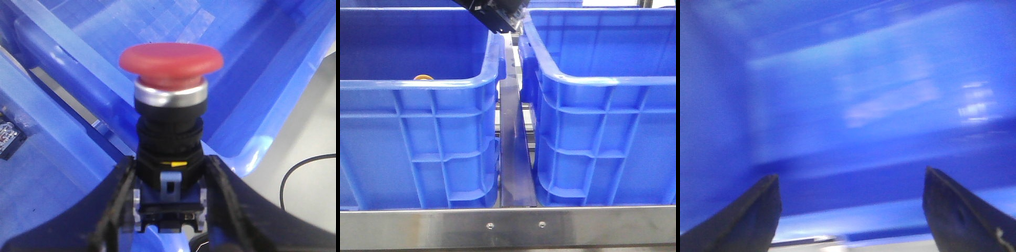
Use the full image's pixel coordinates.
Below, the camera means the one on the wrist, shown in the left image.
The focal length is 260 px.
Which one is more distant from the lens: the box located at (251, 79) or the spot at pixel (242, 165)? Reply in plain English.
My answer is the box located at (251, 79).

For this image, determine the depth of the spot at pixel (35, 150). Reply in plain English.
Roughly 32.9 centimetres from the viewpoint.

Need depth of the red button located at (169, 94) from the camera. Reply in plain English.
Looks like 9.2 centimetres.

